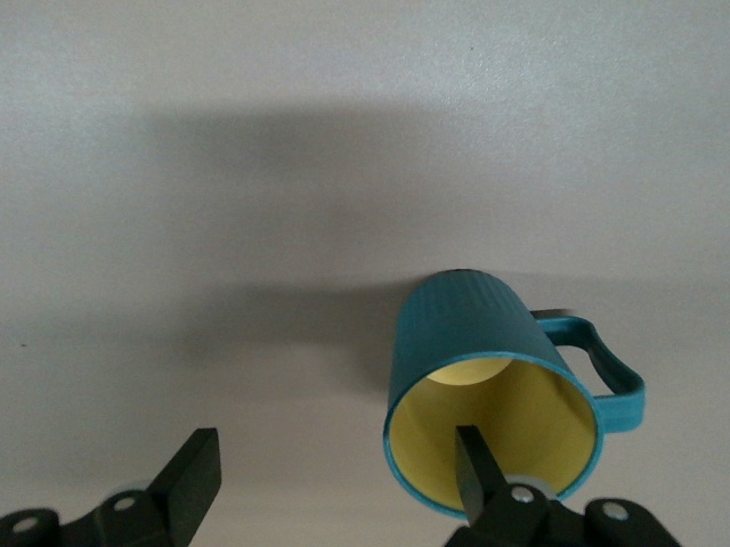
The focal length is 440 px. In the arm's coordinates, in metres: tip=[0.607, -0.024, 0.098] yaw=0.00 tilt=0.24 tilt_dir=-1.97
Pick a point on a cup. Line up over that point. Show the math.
Cup: at (526, 405)
Going straight down, the gripper lands at: (364, 318)
Error right in the picture: about 0.086 m
Error up in the picture: about -0.024 m
Picture right, in the arm's axes = (cos(yaw), sin(yaw)) = (cos(0.00), sin(0.00)) = (1.000, 0.000)
Picture up, in the arm's axes = (-sin(yaw), cos(yaw)) = (0.000, 1.000)
Move = error right * picture right + error up * picture up = 0.086 * (1.000, 0.000) + (-0.024) * (0.000, 1.000) = (0.086, -0.024) m
Goal = tip + move = (0.607, -0.024) + (0.086, -0.024) = (0.693, -0.048) m
Length of the move = sqrt(0.086^2 + (-0.024)^2) = 0.089 m
Lined up already (within 0.02 m)? 0.089 >= 0.02, so no
